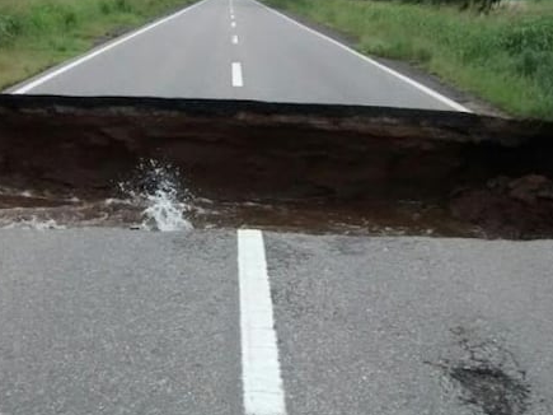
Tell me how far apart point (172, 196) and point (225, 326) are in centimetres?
410

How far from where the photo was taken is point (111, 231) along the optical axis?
566 centimetres

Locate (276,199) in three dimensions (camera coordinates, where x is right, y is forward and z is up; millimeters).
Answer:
(-2, 8269, 86)

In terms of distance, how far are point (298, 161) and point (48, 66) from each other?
6123mm

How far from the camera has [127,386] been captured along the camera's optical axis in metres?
3.37

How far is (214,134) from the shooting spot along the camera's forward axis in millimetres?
8966

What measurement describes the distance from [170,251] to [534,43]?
10.4 metres

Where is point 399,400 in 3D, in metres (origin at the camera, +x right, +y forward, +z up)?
(0.51, 3.37, -0.80)

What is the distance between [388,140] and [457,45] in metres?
9.17

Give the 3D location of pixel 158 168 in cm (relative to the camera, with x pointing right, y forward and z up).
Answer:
(-128, 859, 42)

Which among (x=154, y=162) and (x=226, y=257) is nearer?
(x=226, y=257)

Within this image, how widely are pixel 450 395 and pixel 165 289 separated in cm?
174

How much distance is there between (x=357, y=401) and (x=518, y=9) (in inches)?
711

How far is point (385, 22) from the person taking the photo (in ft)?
84.3

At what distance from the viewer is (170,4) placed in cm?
5774

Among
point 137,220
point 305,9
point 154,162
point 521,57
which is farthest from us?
point 305,9

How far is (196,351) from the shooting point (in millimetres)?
3709

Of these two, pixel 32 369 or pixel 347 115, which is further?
pixel 347 115

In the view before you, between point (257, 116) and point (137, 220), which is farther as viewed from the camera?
point (257, 116)

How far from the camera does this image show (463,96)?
11127 mm

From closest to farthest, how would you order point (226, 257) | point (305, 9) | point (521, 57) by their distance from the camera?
point (226, 257) < point (521, 57) < point (305, 9)

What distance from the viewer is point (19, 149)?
8.77m

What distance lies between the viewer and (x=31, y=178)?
329 inches
